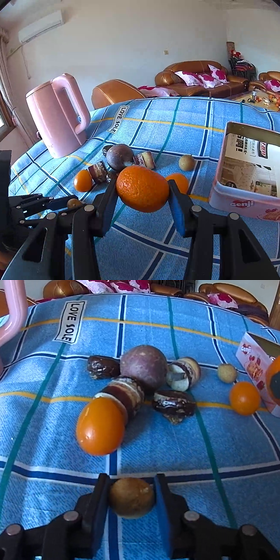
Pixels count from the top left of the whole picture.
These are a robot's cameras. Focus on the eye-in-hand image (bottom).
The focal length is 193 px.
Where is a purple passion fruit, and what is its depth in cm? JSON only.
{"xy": [144, 366], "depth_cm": 15.9}
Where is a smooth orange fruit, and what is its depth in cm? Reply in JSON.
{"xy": [101, 427], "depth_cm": 12.7}
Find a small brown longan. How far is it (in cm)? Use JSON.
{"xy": [132, 501], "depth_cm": 10.0}
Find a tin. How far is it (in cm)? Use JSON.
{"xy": [252, 354], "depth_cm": 22.6}
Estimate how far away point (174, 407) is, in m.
0.147
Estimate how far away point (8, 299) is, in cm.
14.4
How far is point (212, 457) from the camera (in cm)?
14.6
